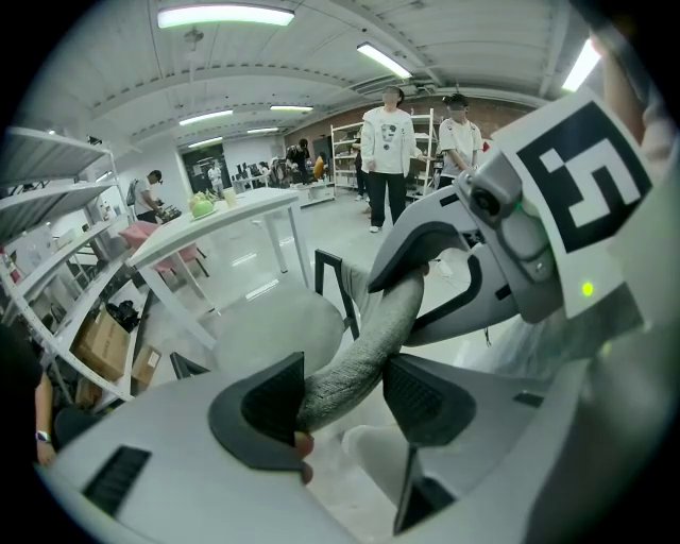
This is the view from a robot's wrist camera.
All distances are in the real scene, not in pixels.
The spot at pixel (448, 205) and the spot at pixel (477, 287) are six centimetres apart.
The spot at pixel (458, 272) lies at roughly one hundred thirty-six centimetres from the camera.
A string stretched from the spot at pixel (407, 361) to the spot at pixel (349, 173) would measure five hundred thirty-one centimetres.
Along the camera's viewing axis, the spot at pixel (341, 238) is two hundred two centimetres out.
The distance from the camera to the spot at pixel (431, 302) is one hundred eleven centimetres.
